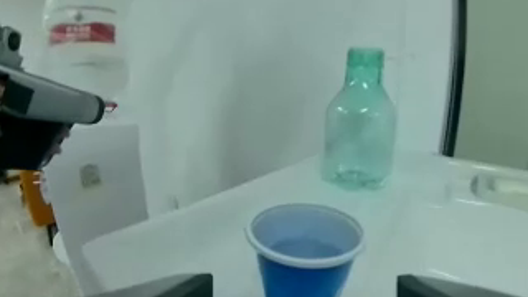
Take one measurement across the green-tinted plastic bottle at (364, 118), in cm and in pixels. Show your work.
Real span ≈ 12.3 cm
Opposite edges: (325, 115), (396, 121)
Span in pixels = √((396 − 325)² + (121 − 115)²) = 71 px
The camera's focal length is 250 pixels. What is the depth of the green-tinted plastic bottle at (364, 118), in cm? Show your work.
Depth = focal length × real span / span in pixels = 250 × 12.3 / 71 = 43.3 cm
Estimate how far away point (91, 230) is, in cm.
58.7
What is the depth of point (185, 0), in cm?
85.6
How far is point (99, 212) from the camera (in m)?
0.604
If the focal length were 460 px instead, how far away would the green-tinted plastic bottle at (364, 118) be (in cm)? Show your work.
Depth = focal length × real span / span in pixels = 460 × 12.3 / 71 = 79.7 cm
